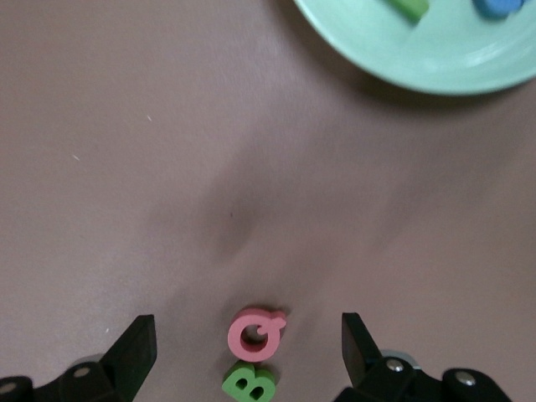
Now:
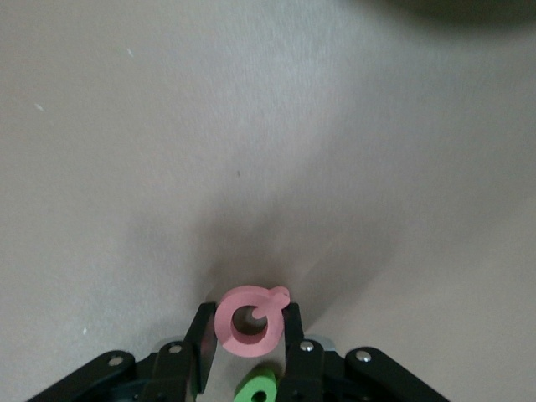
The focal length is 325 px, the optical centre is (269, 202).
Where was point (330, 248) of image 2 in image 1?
[300, 273]
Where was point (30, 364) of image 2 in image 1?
[63, 354]
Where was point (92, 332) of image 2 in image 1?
[113, 331]
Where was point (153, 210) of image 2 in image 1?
[164, 240]
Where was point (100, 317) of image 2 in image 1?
[119, 320]
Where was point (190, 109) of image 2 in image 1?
[195, 164]
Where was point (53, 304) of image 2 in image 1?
[82, 309]
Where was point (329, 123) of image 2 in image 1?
[303, 179]
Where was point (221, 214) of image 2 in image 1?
[217, 245]
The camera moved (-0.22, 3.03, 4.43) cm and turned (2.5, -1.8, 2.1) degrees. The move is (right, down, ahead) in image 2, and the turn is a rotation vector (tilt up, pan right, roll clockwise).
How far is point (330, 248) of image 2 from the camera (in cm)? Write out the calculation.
Match in image 1: (300, 273)
Lens distortion: small
With the camera's turn undone = (300, 273) rotated by (-2.5, 1.8, -2.1) degrees = (314, 287)
Parallax in y = 287 - 248 = 39 px
Pixels from centre = 287 - 202 = 85 px
Depth = (focal length × move down - pixels from centre × move ahead) / parallax = (325 × 3.03 - 85 × 4.43) / 39 = (984.75 - 376.55) / 39 = 608.2 / 39 = 15.6 cm
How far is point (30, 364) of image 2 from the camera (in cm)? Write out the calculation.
Match in image 1: (63, 354)
Lens distortion: small
With the camera's turn undone = (63, 354) rotated by (-2.5, 1.8, -2.1) degrees = (79, 376)
Parallax in x = 79 - 30 = 49 px
Pixels from centre = 79 - 269 = -190 px
Depth = (focal length × move right - pixels from centre × move ahead) / parallax = (325 × (-0.22) - (-190) × 4.43) / 49 = (-71.5 - (-841.7)) / 49 = 770.2 / 49 = 15.7 cm
